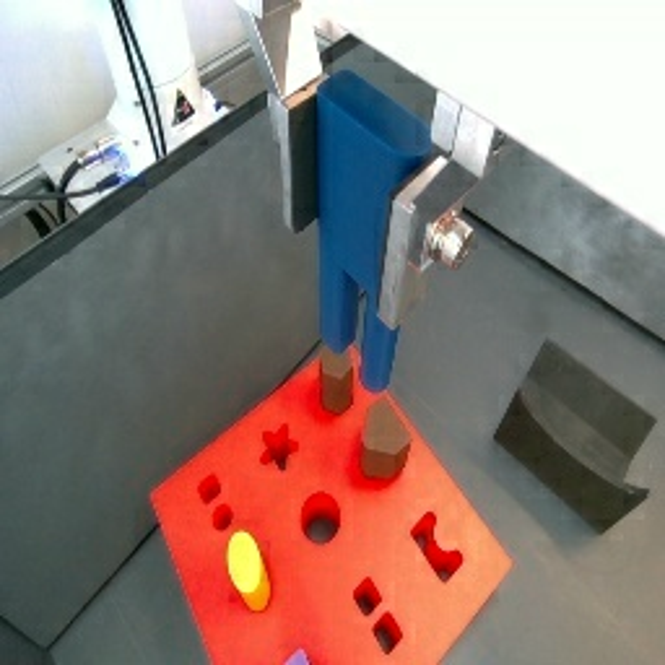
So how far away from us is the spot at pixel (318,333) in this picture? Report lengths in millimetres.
Estimated at 503 mm.
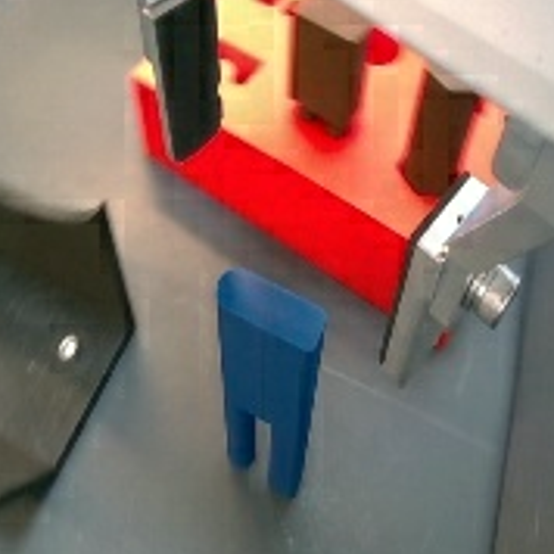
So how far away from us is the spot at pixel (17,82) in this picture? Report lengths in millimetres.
Estimated at 393 mm.
